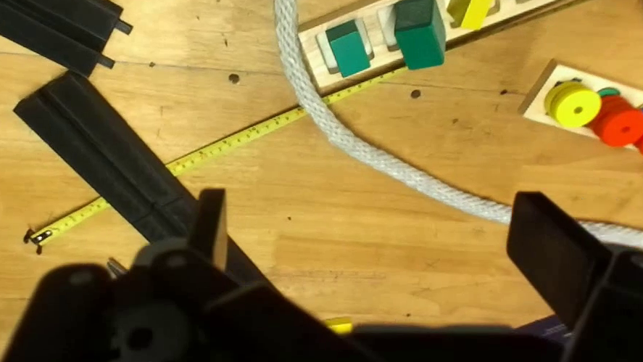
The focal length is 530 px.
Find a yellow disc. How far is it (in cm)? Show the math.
Location: (573, 105)
Endpoints: (549, 90), (594, 118)
Size in pixels = √((594 - 549)² + (118 - 90)²) = 53 px
True size ≈ 4.5 cm
Distance = focal length × true size / size in pixels = 530 × 4.5 / 53 = 45.0 cm
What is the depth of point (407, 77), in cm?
45.4
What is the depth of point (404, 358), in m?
0.088
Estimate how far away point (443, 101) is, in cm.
46.8
